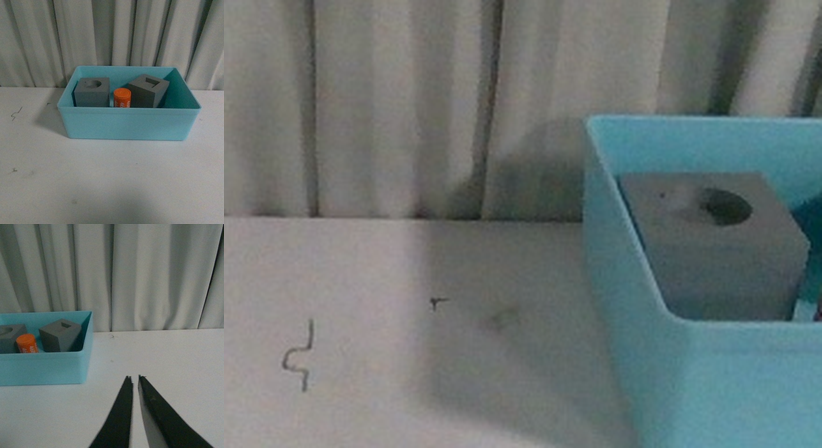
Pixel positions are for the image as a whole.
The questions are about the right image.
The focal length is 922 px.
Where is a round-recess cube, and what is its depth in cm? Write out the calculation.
Position in the image: (712, 242)
Edge pixels: (643, 246), (807, 246)
Size in the image = 807 − 643 = 164 px
True size ≈ 8.8 cm
Depth = focal length × true size ÷ size in the image = 922 × 8.8 ÷ 164 = 49.5 cm
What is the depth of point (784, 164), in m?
0.61
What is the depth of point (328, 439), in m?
0.48
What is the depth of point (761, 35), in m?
0.60
